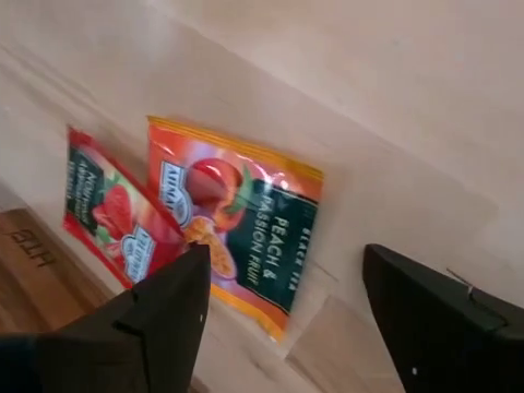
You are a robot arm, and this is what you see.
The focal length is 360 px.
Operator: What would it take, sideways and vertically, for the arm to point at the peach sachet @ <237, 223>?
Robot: 19 mm to the left, 6 mm up
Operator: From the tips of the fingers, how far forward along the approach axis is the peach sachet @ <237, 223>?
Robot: 13 mm
